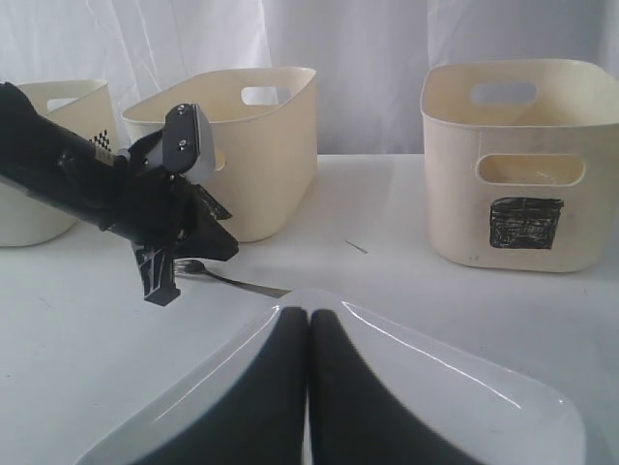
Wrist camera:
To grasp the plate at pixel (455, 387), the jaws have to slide right.
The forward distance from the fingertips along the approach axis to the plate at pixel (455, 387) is 17.7 centimeters.
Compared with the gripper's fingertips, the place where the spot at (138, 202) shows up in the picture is higher.
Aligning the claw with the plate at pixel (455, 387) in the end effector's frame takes 10.8 centimeters to the right and 16.7 centimeters down.
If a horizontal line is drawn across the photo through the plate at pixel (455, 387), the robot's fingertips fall above it.
